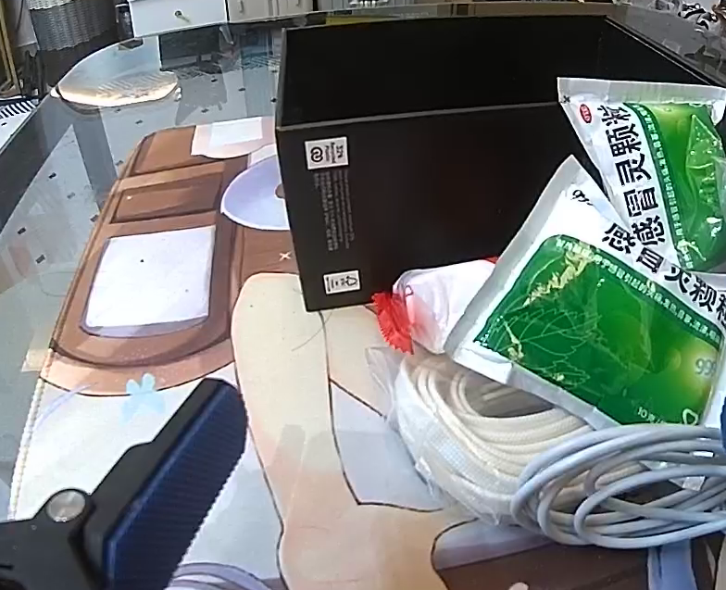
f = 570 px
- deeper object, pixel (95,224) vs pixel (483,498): Pixel (95,224)
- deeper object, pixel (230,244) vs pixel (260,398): Pixel (230,244)
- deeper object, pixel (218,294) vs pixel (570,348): Pixel (218,294)
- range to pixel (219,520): 0.15 meters
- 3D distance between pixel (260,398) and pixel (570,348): 0.10 meters
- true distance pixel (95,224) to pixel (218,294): 0.09 meters
